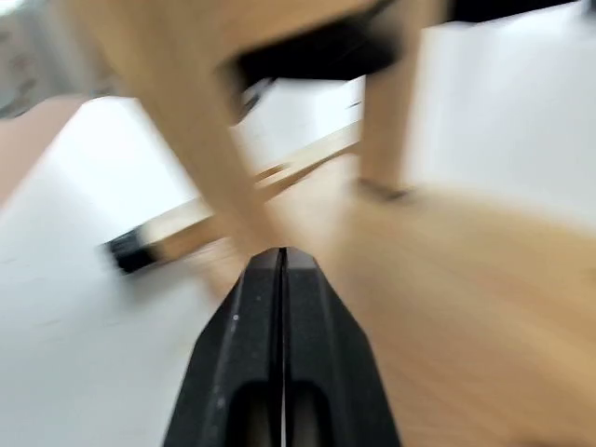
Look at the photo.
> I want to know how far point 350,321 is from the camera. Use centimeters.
Roughly 6.5 centimeters from the viewpoint.
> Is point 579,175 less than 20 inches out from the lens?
Yes.
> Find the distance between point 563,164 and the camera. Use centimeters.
About 22.1 centimeters.
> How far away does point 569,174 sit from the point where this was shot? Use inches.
The depth is 8.3 inches.
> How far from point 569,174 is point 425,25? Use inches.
Roughly 6.6 inches in a straight line.
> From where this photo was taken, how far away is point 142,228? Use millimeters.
It's roughly 211 millimeters from the lens.
